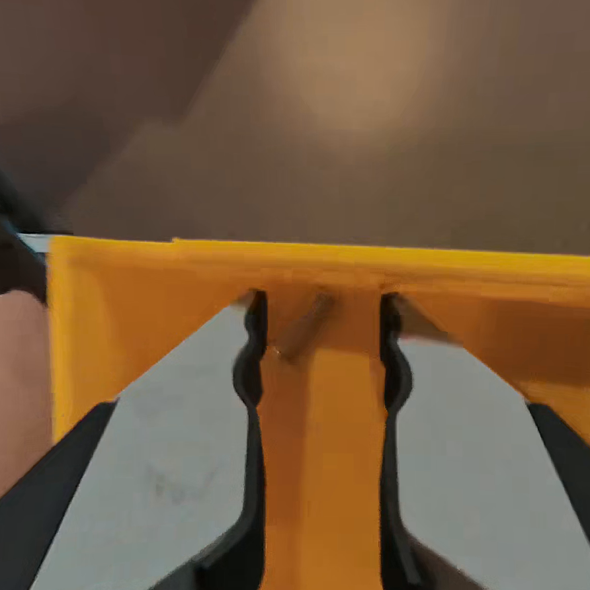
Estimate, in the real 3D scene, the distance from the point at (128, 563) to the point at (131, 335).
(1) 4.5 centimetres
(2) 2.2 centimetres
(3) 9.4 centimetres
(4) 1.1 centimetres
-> 3
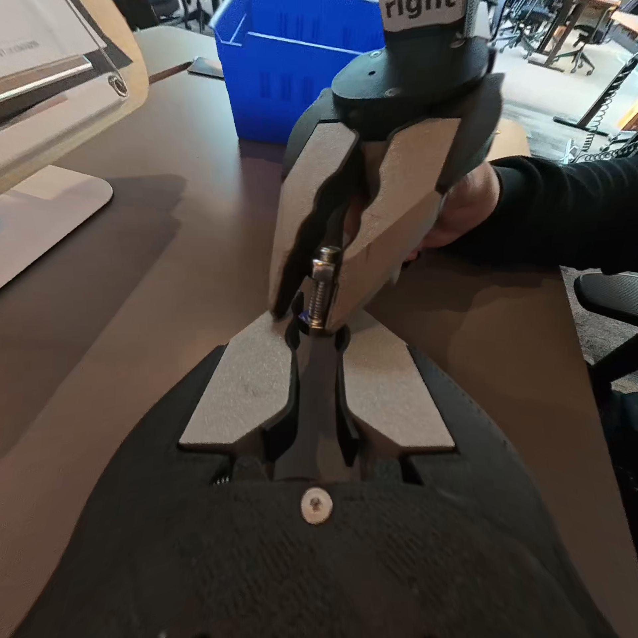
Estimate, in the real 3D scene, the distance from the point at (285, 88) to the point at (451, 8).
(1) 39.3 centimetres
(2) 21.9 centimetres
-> 2
